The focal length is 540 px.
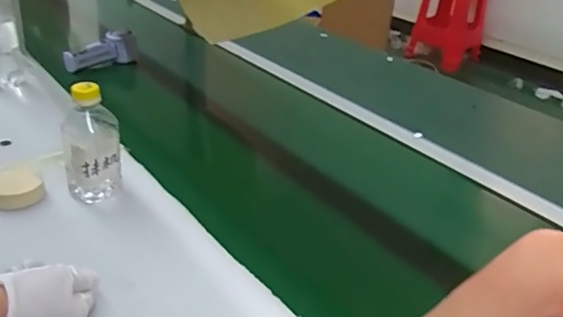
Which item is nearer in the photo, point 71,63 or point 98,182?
point 98,182

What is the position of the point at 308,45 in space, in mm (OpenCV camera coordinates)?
(71, -295, 1411)

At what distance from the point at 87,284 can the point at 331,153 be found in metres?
1.13

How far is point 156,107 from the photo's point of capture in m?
1.36

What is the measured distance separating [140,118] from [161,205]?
0.75 metres

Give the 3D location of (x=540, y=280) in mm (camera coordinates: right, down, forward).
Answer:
(65, 31, 136)

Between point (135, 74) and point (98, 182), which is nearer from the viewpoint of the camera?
point (98, 182)

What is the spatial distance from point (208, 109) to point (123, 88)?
0.803 ft

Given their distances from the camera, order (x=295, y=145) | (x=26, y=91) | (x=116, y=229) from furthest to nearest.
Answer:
(x=295, y=145), (x=26, y=91), (x=116, y=229)

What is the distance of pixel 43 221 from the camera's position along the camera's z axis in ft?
2.22

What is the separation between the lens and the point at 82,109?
0.63 m

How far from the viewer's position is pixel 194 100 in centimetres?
140.7

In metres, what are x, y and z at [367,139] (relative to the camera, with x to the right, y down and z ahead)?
(0.243, -0.052, 1.523)

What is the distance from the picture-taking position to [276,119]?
1.49 metres

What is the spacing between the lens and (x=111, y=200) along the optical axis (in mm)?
685

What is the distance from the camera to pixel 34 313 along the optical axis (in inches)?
17.59

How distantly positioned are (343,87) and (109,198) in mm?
900

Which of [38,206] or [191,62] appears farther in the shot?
[191,62]

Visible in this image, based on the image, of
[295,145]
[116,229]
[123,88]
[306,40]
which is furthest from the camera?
[295,145]

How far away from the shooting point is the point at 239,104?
56.32 inches

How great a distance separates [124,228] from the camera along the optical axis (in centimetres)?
66.7

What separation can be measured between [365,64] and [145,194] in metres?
0.86

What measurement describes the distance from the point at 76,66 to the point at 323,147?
28.41 inches
